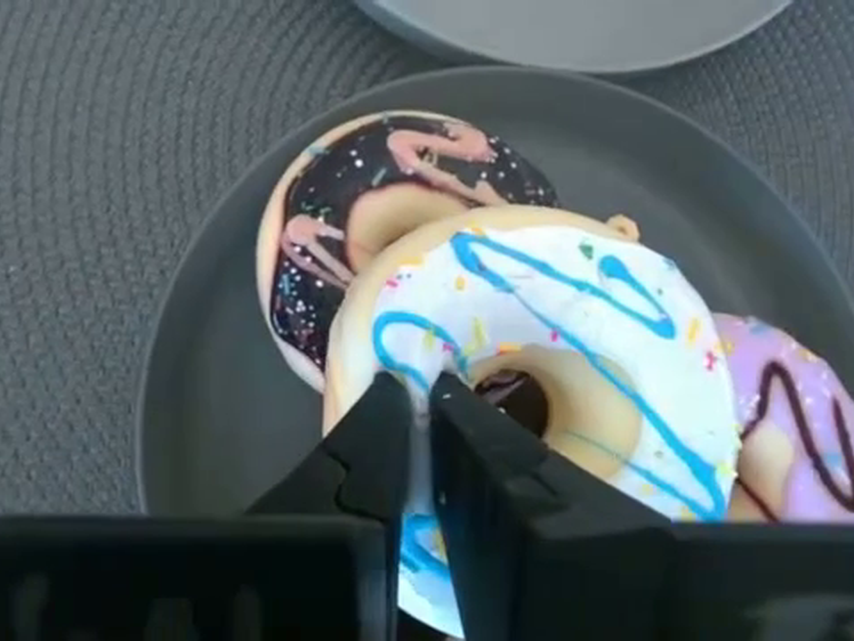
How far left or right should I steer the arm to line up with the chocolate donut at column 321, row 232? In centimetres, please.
1.9 cm left
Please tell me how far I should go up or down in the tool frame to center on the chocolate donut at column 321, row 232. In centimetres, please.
2.7 cm up
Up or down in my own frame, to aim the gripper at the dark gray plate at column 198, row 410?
down
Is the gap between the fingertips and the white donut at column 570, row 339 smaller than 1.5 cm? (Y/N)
N
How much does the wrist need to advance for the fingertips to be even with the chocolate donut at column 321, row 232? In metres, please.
about 0.042 m
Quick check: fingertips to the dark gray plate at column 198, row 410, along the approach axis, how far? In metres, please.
about 0.039 m
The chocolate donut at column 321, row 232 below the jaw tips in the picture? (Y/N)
N
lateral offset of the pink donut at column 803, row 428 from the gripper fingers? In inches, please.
3.9 in right
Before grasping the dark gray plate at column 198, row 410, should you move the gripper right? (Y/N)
N
